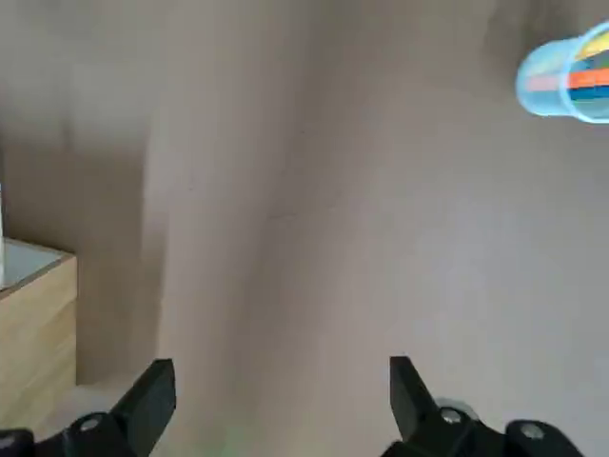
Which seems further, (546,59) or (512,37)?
(512,37)

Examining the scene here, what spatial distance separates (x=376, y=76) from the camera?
1.455 ft

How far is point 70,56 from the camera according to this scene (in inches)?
18.15

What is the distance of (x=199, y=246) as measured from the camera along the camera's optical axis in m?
0.535

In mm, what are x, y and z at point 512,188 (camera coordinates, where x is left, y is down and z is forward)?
(-269, -54, 476)

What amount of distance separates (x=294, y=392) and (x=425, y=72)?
0.517 m

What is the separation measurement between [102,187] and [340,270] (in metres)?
0.357

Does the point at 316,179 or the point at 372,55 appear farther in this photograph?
the point at 316,179

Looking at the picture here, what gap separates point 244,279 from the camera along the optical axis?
548 millimetres

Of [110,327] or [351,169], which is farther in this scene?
[110,327]

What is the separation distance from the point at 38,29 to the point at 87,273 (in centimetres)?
33.5

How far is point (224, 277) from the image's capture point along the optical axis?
55.0 centimetres

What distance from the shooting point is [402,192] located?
488 mm

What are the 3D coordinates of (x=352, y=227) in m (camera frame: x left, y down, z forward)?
(-0.064, -0.004, 0.509)

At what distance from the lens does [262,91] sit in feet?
1.504

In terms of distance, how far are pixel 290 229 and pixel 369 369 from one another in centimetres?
26.4

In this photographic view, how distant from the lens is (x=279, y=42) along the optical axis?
0.439 m

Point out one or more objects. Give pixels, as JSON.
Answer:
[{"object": "pencil cup", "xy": [571, 80]}]
